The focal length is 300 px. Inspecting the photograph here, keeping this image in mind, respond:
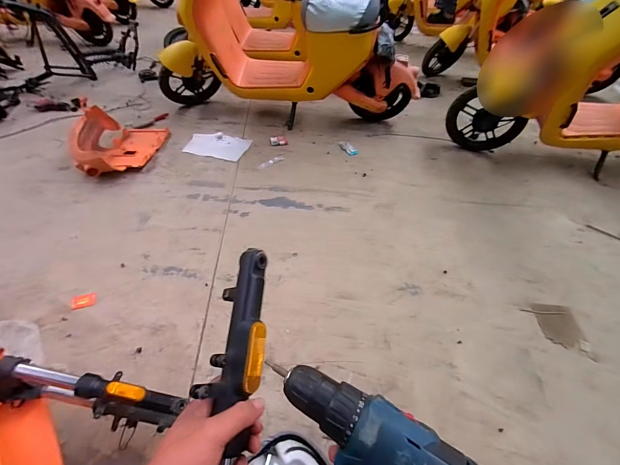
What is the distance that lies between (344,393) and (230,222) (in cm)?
103.3

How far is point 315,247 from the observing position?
1.180 metres

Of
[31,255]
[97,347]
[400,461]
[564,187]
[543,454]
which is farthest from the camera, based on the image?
[564,187]

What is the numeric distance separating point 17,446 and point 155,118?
1641 mm

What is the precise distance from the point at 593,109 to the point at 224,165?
1.561m

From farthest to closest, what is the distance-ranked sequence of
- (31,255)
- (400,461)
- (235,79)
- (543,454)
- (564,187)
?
(235,79)
(564,187)
(31,255)
(543,454)
(400,461)

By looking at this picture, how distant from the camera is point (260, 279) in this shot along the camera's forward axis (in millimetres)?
368

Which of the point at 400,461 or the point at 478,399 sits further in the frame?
the point at 478,399

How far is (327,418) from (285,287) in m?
0.758

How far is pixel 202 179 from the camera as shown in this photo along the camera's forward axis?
1387 millimetres

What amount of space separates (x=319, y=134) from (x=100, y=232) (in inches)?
45.51

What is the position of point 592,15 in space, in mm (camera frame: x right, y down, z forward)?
(980, -753, 1054)

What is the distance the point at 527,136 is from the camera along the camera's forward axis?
1.521m

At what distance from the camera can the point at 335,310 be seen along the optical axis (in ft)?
3.280

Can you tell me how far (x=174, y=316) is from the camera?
93.7cm

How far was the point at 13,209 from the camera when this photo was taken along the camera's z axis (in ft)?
4.127

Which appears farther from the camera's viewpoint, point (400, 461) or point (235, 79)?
point (235, 79)

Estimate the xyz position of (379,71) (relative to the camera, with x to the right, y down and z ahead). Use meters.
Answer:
(0.334, -0.775, 1.467)

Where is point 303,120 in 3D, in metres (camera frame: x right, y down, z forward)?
(-0.038, -0.647, 1.759)

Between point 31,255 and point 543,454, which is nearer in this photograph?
point 543,454

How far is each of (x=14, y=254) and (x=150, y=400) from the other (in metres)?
0.942

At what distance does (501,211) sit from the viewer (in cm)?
121.2

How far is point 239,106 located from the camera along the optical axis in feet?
6.314
